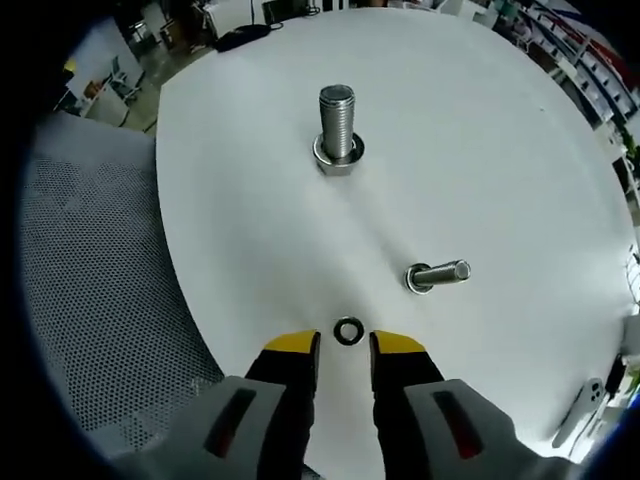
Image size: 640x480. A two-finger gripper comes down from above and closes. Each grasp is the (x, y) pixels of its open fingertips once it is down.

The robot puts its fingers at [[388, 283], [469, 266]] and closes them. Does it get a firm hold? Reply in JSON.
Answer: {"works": true}

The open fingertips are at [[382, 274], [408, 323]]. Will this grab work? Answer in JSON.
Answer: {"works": false, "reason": "misses"}

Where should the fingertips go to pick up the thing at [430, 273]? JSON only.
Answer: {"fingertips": [[427, 253], [441, 298]]}

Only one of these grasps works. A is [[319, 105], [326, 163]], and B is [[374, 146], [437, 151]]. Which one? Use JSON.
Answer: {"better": "A", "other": "misses"}

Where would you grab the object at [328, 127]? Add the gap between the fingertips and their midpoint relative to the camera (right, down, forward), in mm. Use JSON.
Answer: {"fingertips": [[305, 130], [370, 129]], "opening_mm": 41, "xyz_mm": [1, -70, 121]}

